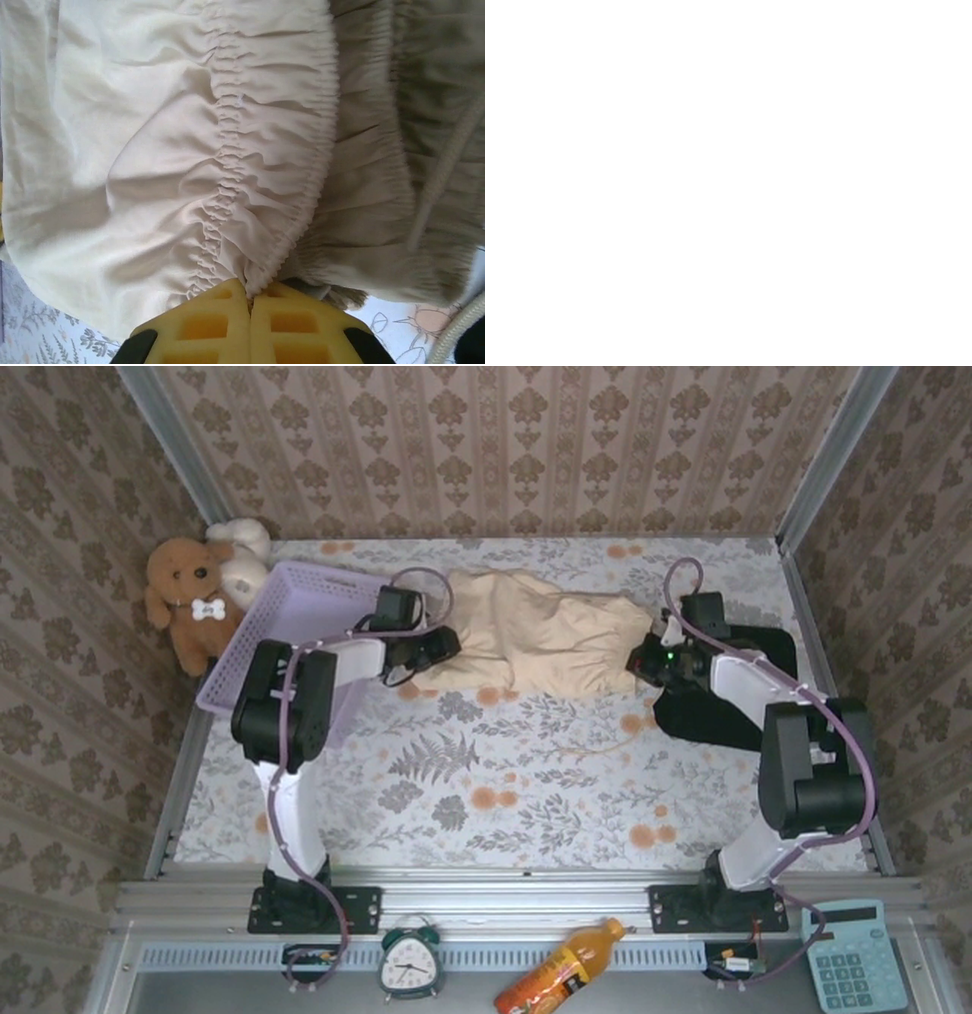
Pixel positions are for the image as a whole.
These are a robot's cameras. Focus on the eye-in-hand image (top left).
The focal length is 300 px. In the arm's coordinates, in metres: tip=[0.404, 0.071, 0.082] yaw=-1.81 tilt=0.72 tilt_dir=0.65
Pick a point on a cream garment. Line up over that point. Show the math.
Cream garment: at (152, 151)
Going straight down, the gripper lands at: (274, 279)
Gap right in the image ≈ -0.069 m
Gap up in the image ≈ 0.050 m
Image right, in the arm's axes = (cos(yaw), sin(yaw)) = (cos(-1.81), sin(-1.81)) = (-0.237, -0.972)
Image up, in the arm's axes = (-sin(yaw), cos(yaw)) = (0.972, -0.237)
Move = gap right * image right + gap up * image up = -0.069 * (-0.237, -0.972) + 0.050 * (0.972, -0.237) = (0.065, 0.055) m
Target = tip + move = (0.404, 0.071) + (0.065, 0.055) = (0.469, 0.126) m
Distance to move = sqrt(0.065^2 + 0.055^2) = 0.085 m
Lined up already (within 0.02 m)? 0.085 >= 0.02, so no
